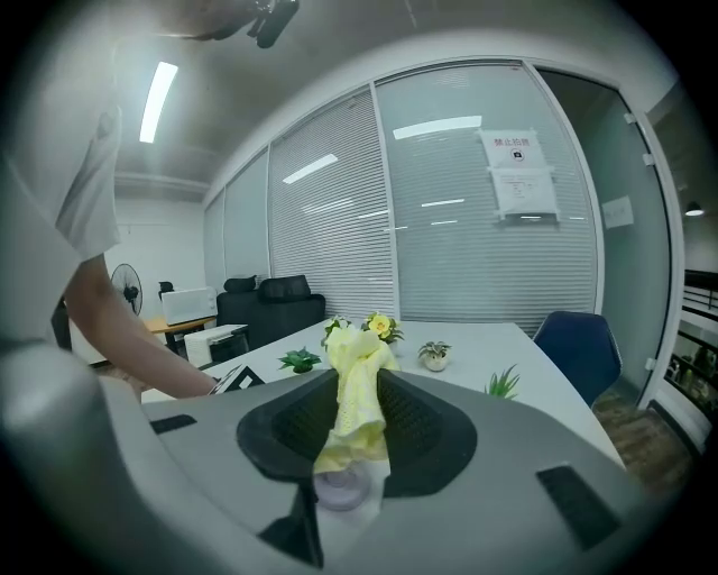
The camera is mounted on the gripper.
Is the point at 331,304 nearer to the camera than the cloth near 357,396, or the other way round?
cloth near 357,396

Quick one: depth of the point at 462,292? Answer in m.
0.748

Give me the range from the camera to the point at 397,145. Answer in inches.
31.5

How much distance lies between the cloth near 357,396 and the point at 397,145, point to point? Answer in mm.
1154

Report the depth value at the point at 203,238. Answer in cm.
233.3

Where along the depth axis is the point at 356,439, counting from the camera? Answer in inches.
3.3

